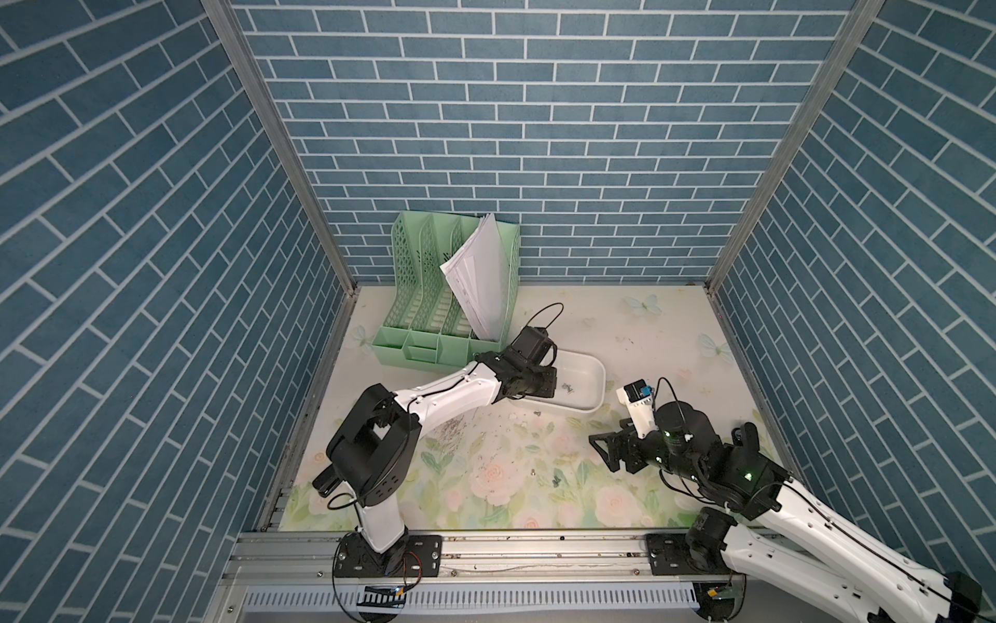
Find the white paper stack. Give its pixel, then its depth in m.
(480, 273), 0.931 m
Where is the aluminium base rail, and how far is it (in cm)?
(487, 577), 73.3 cm
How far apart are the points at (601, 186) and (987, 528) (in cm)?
91.1
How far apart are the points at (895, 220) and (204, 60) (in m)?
1.254
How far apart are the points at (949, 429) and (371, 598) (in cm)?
102.5
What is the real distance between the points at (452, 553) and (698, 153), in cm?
106.0
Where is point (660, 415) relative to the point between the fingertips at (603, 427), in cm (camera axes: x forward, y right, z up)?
-16.9, 4.8, 6.7
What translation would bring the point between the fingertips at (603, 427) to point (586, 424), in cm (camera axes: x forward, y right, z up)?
19.2, 0.3, -4.9
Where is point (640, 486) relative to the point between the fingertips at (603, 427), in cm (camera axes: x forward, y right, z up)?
9.9, 10.5, -15.8
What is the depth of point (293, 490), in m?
0.837
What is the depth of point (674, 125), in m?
0.888
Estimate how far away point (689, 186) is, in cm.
100.7
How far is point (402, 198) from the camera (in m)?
1.031
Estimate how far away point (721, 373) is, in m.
1.039
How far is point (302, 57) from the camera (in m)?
0.779
